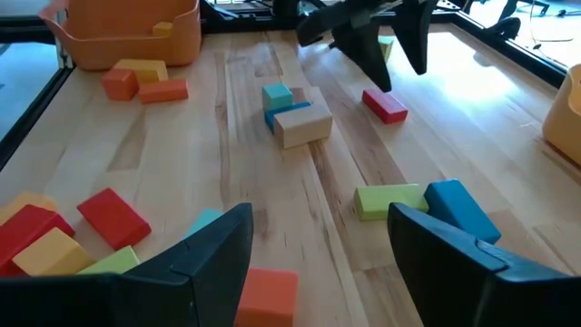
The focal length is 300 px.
Suppose the small teal cube-shaped block located at column 277, row 94 doesn't move. Would the red block located at column 110, row 214 have to travel farther from the camera or closer to the camera to reach it?
Farther.
right or left: where does the tan block located at column 303, row 125 have to go to get to the red block located at column 110, row 214?
Left.
Along the camera's axes, how far is it from the small teal cube-shaped block located at column 277, row 94 to the tan block located at column 303, row 125 in each of left/right, up/down and forward/back?
Right: 3.1 cm; down: 4.2 cm; back: 3.5 cm.
If the tan block located at column 303, row 125 were slid to the red block located at column 110, row 214, which way would it move in the image, down or up?
Down.
